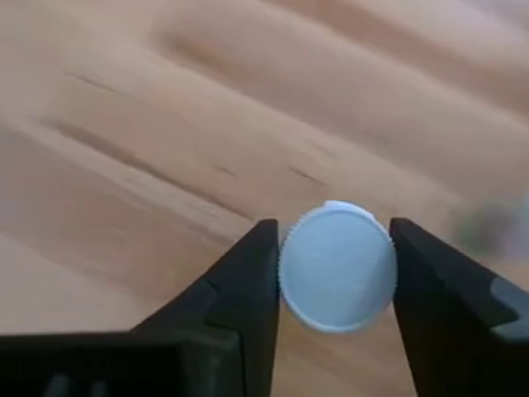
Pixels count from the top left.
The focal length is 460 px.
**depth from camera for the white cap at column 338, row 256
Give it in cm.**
9.2

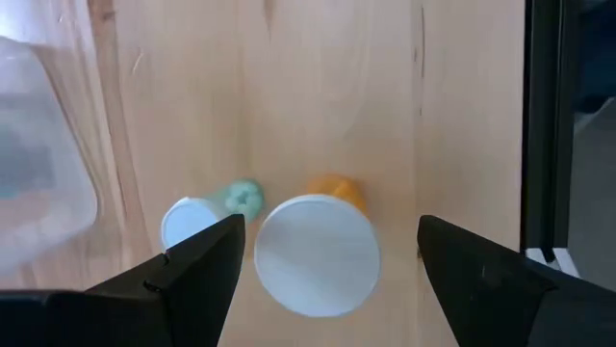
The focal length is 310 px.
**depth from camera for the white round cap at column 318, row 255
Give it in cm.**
10.7

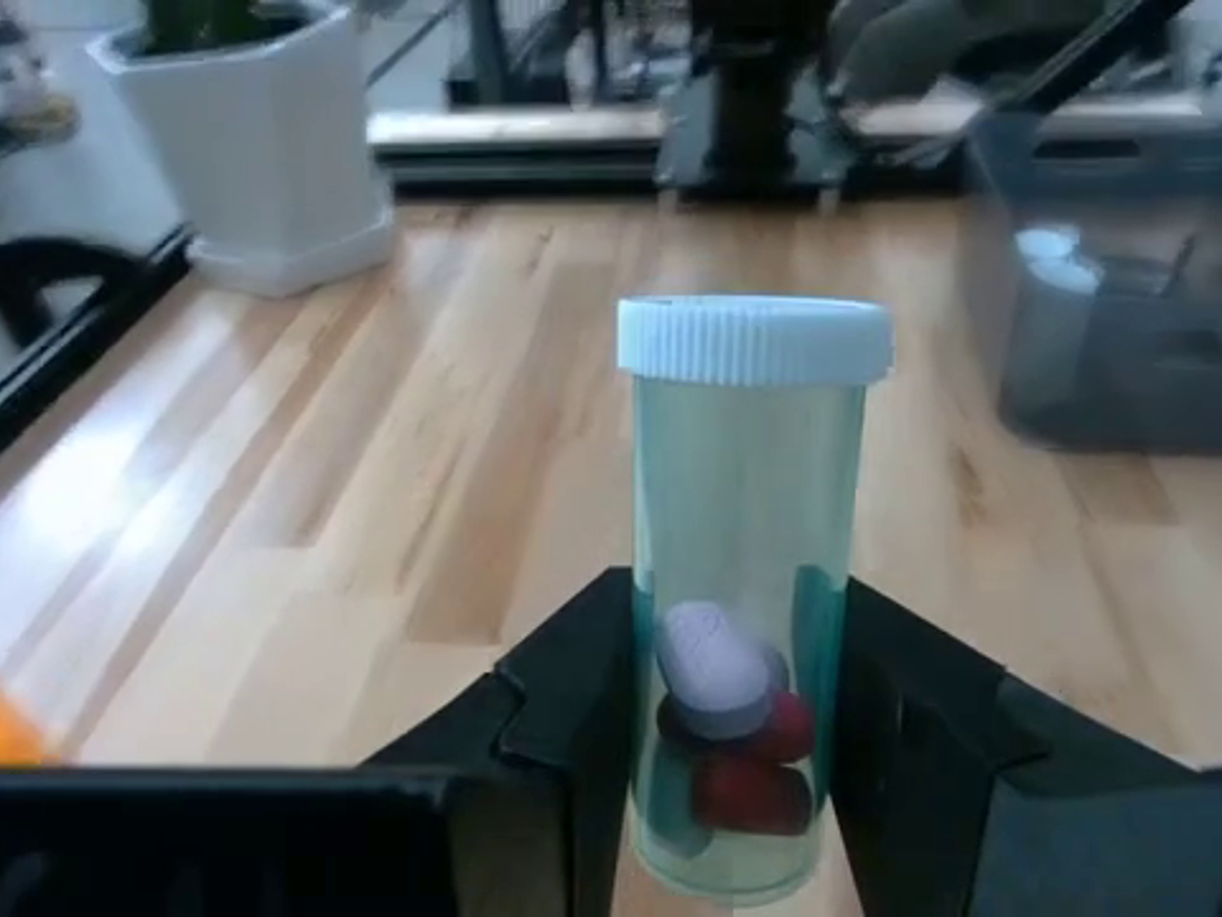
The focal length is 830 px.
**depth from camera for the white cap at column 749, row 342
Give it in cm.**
7.5

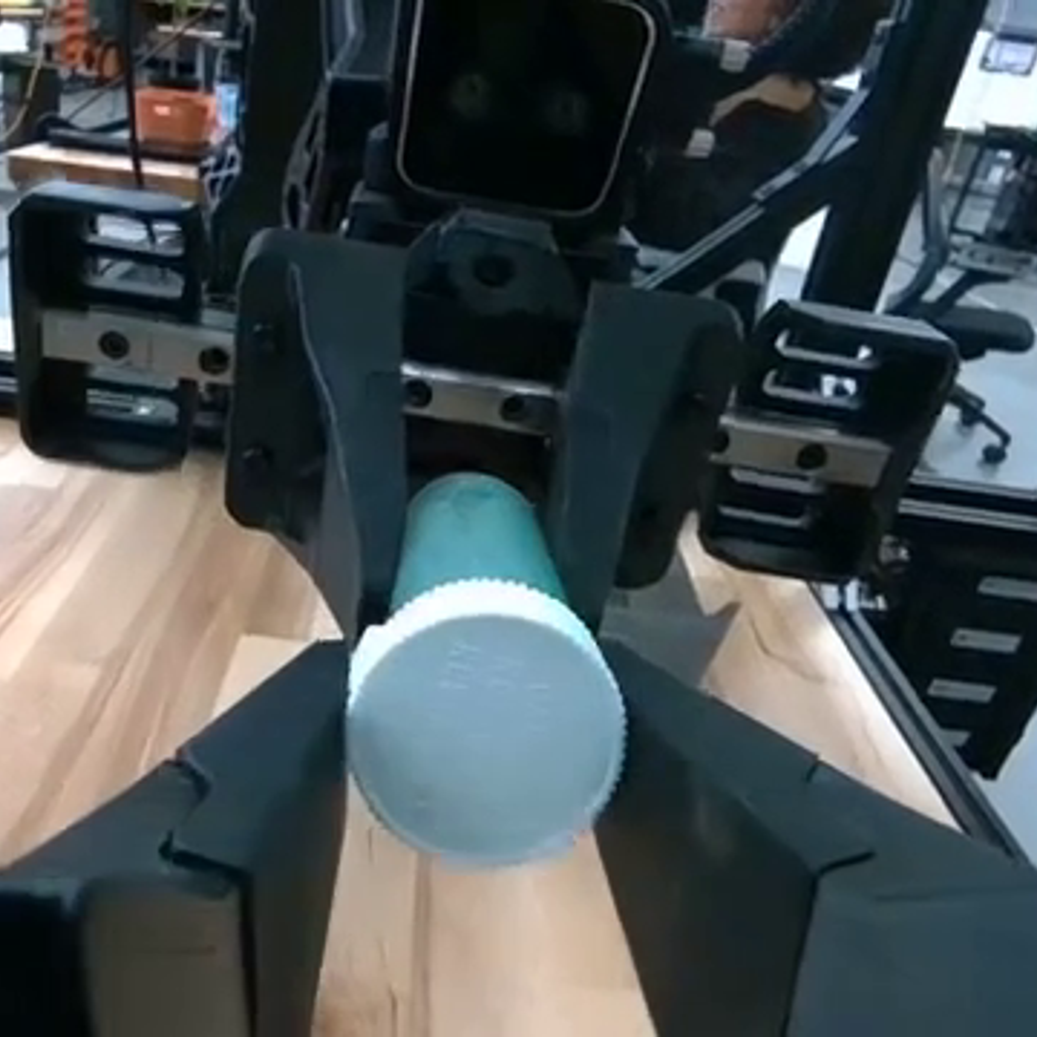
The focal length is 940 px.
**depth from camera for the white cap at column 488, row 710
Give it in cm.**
8.8

